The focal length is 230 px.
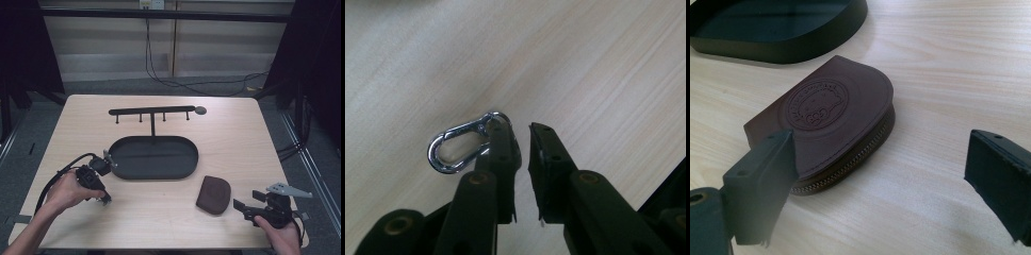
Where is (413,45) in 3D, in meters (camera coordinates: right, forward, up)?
(-0.051, 0.112, 0.041)

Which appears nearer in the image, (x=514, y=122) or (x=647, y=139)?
(x=514, y=122)

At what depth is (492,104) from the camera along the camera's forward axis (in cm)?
13.1

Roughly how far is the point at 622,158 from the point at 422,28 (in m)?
0.151

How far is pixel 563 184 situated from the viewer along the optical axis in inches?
3.11

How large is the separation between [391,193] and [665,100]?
0.188 m

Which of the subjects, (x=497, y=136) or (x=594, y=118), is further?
(x=594, y=118)

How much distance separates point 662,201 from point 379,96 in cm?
28.9

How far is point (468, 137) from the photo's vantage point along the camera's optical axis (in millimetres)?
130

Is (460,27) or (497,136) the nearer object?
(497,136)

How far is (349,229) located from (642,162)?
193 mm

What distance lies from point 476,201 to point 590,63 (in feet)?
0.385

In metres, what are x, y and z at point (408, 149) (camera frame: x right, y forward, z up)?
(-0.058, 0.121, -0.012)

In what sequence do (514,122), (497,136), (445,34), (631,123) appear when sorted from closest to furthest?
(497,136)
(445,34)
(514,122)
(631,123)

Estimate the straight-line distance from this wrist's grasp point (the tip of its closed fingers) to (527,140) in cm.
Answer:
2.4

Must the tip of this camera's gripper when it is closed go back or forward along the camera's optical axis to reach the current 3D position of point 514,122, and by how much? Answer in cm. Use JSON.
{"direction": "forward", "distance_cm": 2.3}

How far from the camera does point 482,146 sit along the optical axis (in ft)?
0.428

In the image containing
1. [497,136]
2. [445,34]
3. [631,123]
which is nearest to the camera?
[497,136]

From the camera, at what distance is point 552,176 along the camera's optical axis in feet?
0.257

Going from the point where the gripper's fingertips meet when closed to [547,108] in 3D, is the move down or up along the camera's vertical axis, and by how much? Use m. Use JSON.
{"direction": "up", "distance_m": 0.019}

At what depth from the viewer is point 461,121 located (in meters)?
0.127

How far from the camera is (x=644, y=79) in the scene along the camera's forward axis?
16.0 cm

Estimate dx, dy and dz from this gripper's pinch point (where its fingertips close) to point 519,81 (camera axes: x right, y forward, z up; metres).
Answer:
(0.001, 0.019, 0.034)

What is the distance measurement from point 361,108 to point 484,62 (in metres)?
0.067

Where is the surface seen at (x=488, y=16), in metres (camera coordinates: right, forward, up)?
(-0.014, 0.121, 0.059)

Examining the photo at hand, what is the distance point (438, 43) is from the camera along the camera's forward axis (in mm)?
115

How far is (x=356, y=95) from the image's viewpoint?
108 mm
